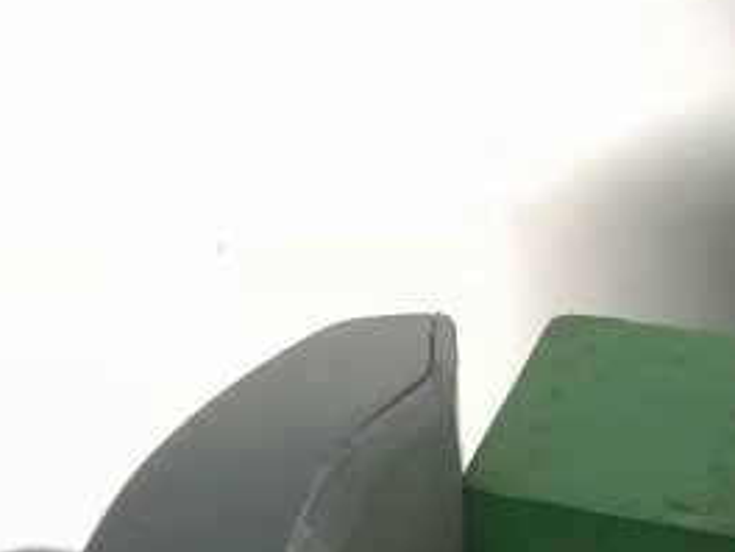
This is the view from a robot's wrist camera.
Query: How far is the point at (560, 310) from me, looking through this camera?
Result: 27.5 centimeters.
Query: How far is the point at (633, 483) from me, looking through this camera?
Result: 10.9 centimeters.
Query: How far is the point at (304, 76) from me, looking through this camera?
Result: 26.8 centimeters.
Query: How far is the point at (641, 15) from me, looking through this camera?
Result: 24.0 centimeters.
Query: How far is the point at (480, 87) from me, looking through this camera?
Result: 25.7 centimeters.
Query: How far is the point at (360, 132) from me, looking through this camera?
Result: 27.0 centimeters.
